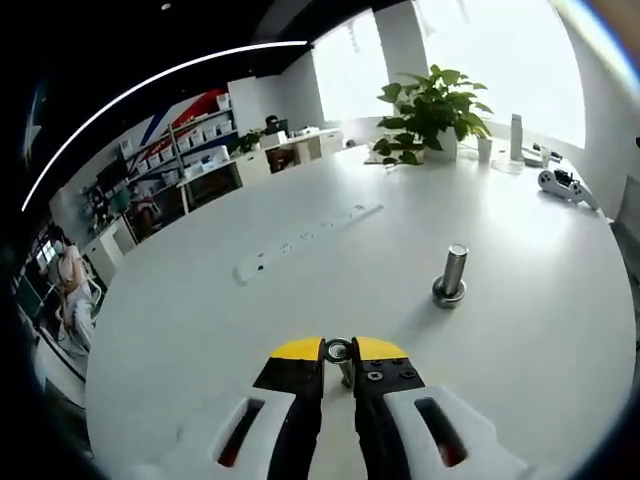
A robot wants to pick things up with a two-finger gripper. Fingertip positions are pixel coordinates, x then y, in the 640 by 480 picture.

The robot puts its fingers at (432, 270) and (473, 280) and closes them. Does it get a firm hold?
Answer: Yes

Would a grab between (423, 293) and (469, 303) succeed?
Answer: No

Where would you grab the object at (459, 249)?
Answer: [[433, 268], [473, 281]]

